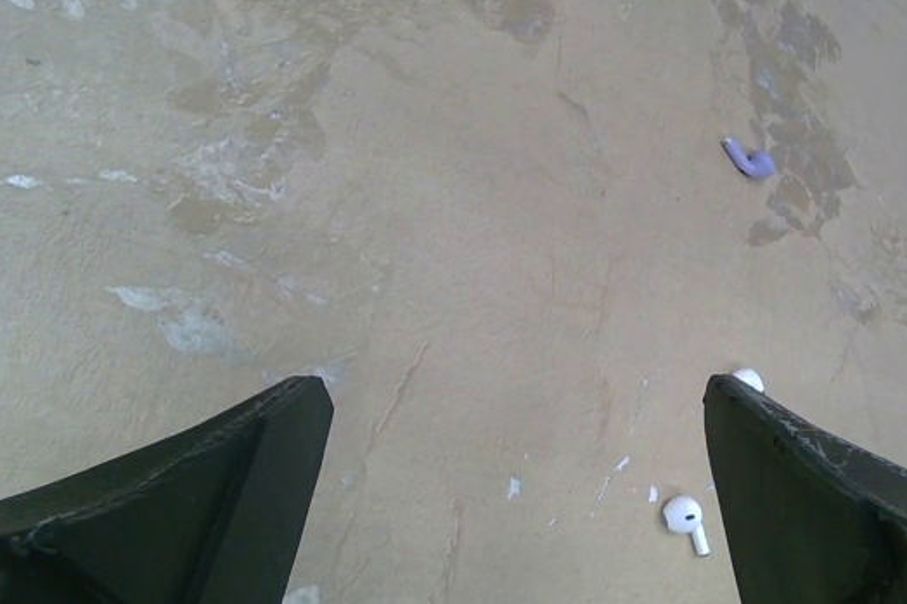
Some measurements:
How long is a straight line from the fingertips to the white earbud at pixel (682, 513) in m? Return JSON.
Answer:
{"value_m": 0.178}
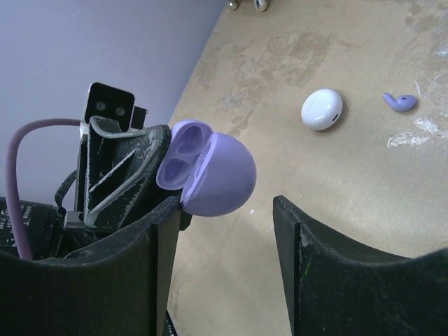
How long is a straight line from the fingertips to the lilac charging case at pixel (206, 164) in m? Return JSON.
Answer:
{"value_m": 0.029}
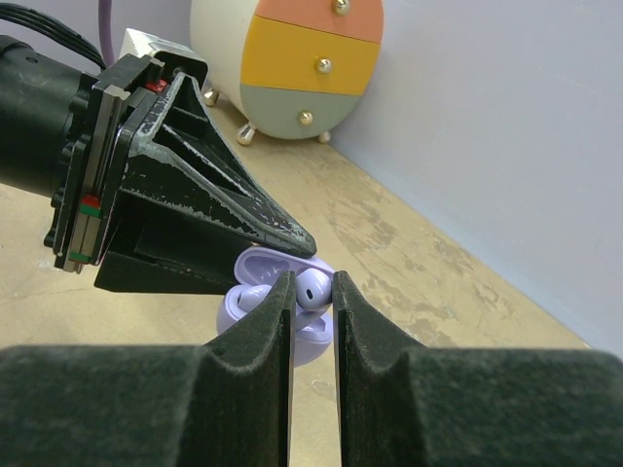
How long is a straight line from the fingertips to the lilac earbud at pixel (312, 281) in m? Return JSON.
Answer:
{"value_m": 0.004}
